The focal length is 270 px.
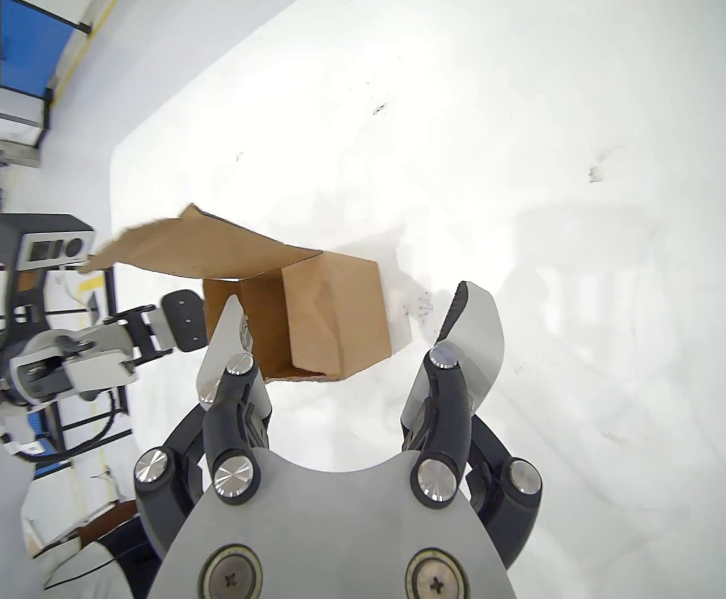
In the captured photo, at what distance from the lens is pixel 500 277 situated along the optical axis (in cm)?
18.1

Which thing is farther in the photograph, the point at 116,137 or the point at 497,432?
the point at 116,137

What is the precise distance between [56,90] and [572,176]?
15.249 ft

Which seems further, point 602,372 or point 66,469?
point 66,469

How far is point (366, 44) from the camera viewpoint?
0.726 ft

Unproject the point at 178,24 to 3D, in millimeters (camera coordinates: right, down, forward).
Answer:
(-1062, -1748, 1598)

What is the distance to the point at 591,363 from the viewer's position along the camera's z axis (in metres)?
0.156

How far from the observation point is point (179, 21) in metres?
1.590

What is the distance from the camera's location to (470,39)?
0.178 meters

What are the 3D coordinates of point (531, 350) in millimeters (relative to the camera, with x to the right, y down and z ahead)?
(124, 38, 174)

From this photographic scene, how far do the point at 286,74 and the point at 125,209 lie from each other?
40.7 cm

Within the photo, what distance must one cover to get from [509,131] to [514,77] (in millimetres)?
37

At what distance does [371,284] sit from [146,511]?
0.177m

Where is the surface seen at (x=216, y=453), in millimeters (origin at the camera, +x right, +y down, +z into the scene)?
(-29, 36, 61)

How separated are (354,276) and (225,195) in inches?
9.08

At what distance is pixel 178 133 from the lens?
0.381 meters

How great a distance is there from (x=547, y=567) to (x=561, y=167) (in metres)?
0.276

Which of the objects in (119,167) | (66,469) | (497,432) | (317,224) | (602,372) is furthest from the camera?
(66,469)

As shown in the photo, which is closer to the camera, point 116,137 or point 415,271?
point 415,271

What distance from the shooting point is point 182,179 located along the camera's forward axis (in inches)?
14.90

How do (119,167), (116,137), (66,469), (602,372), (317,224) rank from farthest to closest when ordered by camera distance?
1. (66,469)
2. (116,137)
3. (119,167)
4. (317,224)
5. (602,372)

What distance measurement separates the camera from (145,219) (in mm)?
443

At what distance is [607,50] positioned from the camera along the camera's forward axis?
0.137 metres
